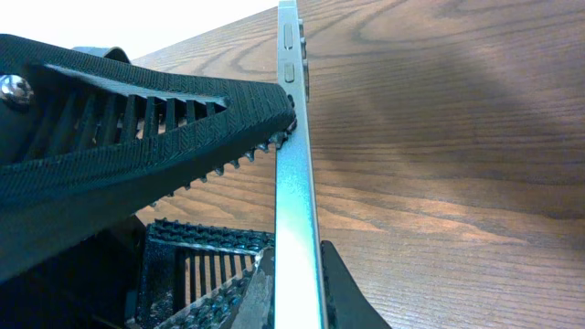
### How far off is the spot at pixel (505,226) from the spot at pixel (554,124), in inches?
About 3.6 in.

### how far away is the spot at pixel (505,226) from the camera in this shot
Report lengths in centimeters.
About 22.8 cm.

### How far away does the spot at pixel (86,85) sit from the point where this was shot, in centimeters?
About 6.9 cm.

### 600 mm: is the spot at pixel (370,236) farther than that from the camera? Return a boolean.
False

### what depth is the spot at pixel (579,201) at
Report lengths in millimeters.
About 212 mm.

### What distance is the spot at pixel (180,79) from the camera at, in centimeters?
About 7.0 cm.

